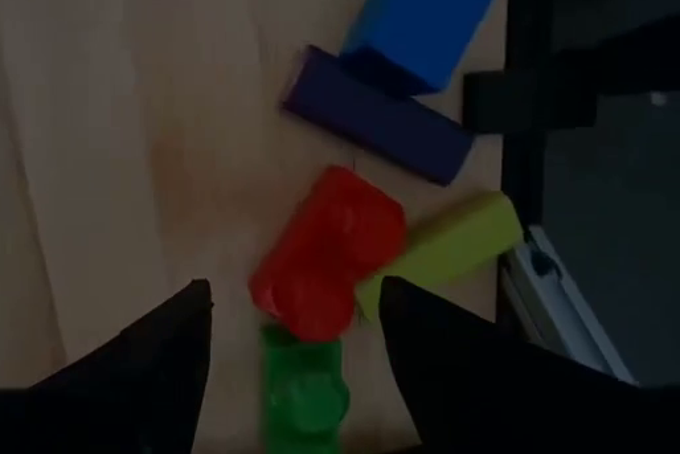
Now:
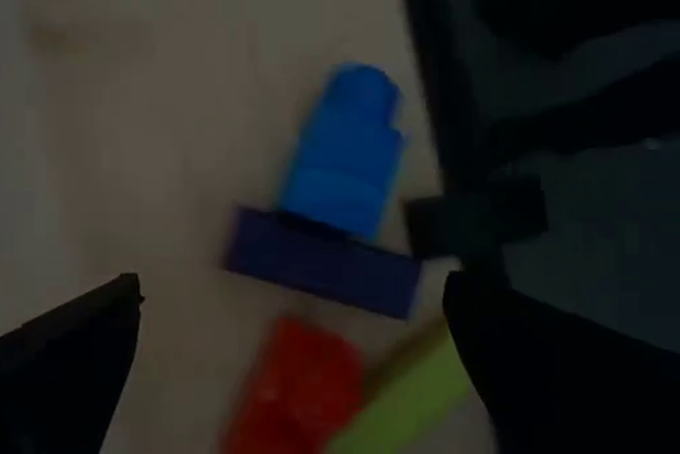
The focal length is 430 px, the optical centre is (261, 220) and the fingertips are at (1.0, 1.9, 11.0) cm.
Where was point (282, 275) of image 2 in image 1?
[341, 123]
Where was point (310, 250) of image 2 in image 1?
[373, 102]
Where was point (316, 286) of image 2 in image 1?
[371, 139]
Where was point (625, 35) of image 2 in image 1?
out of view
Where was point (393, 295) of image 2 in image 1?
[442, 161]
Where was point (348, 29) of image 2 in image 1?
out of view
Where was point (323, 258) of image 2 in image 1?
[384, 113]
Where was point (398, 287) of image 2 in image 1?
[448, 154]
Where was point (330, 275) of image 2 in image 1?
[387, 131]
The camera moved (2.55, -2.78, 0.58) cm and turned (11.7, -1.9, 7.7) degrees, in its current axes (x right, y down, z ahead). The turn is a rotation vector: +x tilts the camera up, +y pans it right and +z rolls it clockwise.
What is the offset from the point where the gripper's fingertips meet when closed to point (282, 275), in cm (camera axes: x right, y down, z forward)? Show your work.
In image 1: (341, 123)
Lens distortion: small
Corrected for the turn = (341, 123) rotated by (-11.7, 1.9, -7.7) degrees = (346, 201)
Shift in y = 201 - 275 = -74 px
Pixels from centre = 201 - 220 = -19 px
Depth = (focal length * move down - pixels from centre * move ahead) / shift = (430 * (-2.78) - (-19) * 0.58) / (-74) = (-1195.4 - (-11.02)) / (-74) = -1184.38 / (-74) = 16.0 cm
Right of the camera = (x - centre x) * depth / focal length = (282 - 261) * 16.0 / 430 = 0.8 cm
Down from the camera = (y - centre y) * depth / focal length = (275 - 220) * 16.0 / 430 = 2.0 cm
Offset = (right, down, depth) - fingertips = (0.8, 2.0, 16.0) - (1.0, 1.9, 11.0) = (-0.2, 0.1, 5.0) cm
Between the fingers? no
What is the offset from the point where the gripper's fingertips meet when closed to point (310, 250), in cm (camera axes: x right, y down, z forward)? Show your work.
In image 1: (373, 102)
Lens distortion: small
Corrected for the turn = (373, 102) rotated by (-11.7, 1.9, -7.7) degrees = (373, 177)
Shift in y = 177 - 250 = -73 px
Pixels from centre = 177 - 220 = -43 px
Depth = (focal length * move down - pixels from centre * move ahead) / shift = (430 * (-2.78) - (-43) * 0.58) / (-73) = (-1195.4 - (-24.94)) / (-73) = -1170.46 / (-73) = 16.0 cm
Right of the camera = (x - centre x) * depth / focal length = (310 - 261) * 16.0 / 430 = 1.8 cm
Down from the camera = (y - centre y) * depth / focal length = (250 - 220) * 16.0 / 430 = 1.1 cm
Offset = (right, down, depth) - fingertips = (1.8, 1.1, 16.0) - (1.0, 1.9, 11.0) = (0.8, -0.8, 5.0) cm
Between the fingers? no
